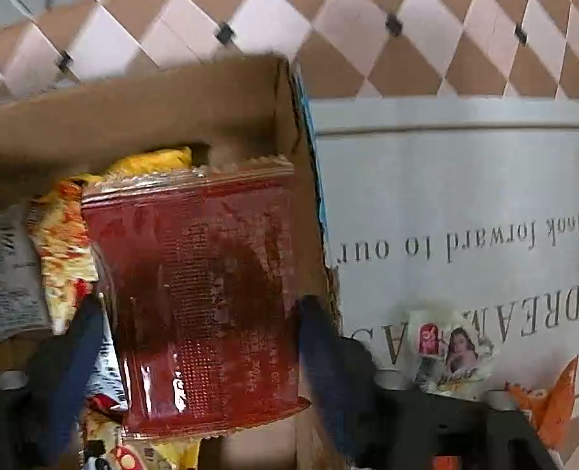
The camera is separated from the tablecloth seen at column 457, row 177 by 242 mm.
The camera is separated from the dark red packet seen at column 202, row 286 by 101 mm.
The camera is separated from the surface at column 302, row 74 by 234 mm.
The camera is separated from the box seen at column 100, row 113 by 144 mm.
